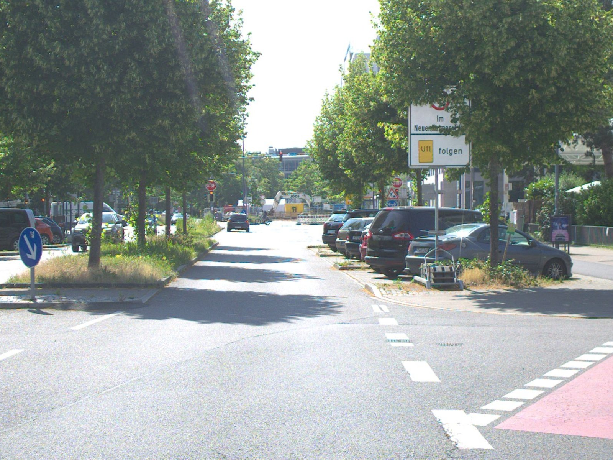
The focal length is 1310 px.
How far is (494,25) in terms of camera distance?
2449 centimetres

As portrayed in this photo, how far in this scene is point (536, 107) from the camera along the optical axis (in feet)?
83.9

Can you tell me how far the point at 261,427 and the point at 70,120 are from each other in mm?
16840

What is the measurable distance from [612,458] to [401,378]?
3.56 meters

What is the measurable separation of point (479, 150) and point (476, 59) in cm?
191

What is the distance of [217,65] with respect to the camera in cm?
2510

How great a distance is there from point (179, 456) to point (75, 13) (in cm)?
1723

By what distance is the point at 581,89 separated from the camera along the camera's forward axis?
25.2 metres

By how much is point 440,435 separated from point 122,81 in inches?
638

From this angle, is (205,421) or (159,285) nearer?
(205,421)

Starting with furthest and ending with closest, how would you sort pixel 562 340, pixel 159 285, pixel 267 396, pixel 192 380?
pixel 159 285
pixel 562 340
pixel 192 380
pixel 267 396

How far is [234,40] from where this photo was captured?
26.2 m

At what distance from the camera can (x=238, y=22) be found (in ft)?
86.3

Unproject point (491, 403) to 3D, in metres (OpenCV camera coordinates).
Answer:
(1.48, 1.38, 10.55)

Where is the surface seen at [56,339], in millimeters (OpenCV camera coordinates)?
(-2828, 1238, 14829)

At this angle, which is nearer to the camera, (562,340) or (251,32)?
(562,340)

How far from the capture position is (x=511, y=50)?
2442 cm

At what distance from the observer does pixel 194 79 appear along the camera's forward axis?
24308mm

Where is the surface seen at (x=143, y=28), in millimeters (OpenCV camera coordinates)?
(-3023, -3724, 24323)

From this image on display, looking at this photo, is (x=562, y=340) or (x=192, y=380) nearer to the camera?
(x=192, y=380)

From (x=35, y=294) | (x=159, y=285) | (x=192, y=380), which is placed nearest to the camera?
(x=192, y=380)

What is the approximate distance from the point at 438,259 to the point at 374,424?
62.1 feet

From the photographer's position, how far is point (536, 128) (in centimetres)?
2540
